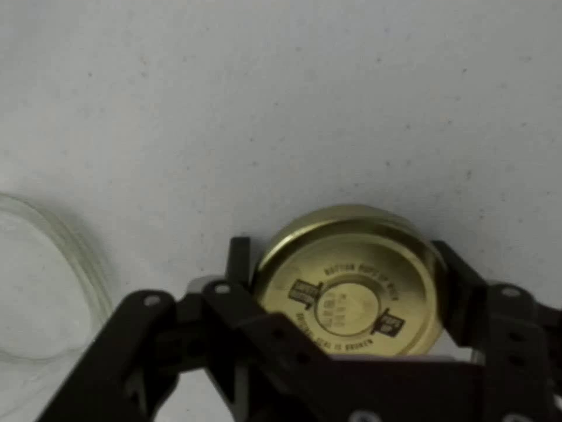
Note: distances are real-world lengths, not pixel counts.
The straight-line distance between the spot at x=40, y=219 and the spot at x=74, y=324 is 4.8 centimetres.
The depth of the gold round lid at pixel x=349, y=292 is 13.7 centimetres.
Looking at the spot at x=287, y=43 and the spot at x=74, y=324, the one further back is the spot at x=74, y=324.
